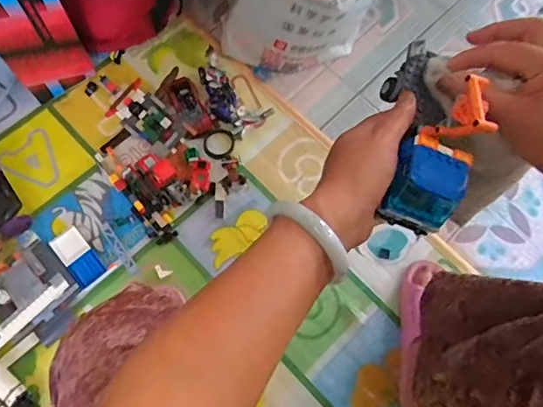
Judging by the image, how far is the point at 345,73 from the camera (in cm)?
102.2

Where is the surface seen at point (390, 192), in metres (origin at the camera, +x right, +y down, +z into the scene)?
(0.090, -0.010, 0.402)

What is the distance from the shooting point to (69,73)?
0.848 m

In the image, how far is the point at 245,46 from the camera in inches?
36.63

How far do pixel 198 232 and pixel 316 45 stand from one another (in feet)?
1.333

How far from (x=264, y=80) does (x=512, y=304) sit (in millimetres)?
575

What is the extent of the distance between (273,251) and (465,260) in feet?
2.160

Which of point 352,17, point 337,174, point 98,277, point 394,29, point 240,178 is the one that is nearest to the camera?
point 337,174

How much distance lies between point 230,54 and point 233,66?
2.5cm

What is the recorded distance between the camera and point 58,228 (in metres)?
0.801

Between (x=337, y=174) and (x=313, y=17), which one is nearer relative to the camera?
(x=337, y=174)

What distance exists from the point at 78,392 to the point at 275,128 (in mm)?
660

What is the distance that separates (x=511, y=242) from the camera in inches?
37.43

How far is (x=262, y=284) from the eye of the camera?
33.6 centimetres

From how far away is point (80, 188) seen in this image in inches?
32.49

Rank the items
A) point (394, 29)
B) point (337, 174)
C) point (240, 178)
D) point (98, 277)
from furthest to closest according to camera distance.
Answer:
point (394, 29)
point (240, 178)
point (98, 277)
point (337, 174)

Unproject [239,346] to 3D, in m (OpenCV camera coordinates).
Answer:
(-0.022, 0.088, 0.317)

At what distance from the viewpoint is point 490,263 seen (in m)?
0.936

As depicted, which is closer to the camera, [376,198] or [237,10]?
[376,198]

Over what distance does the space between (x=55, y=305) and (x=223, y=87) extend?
0.476 m

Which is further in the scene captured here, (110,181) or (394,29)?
(394,29)

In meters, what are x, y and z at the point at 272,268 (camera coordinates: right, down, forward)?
(-0.001, 0.043, 0.341)

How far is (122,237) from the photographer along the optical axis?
2.701ft
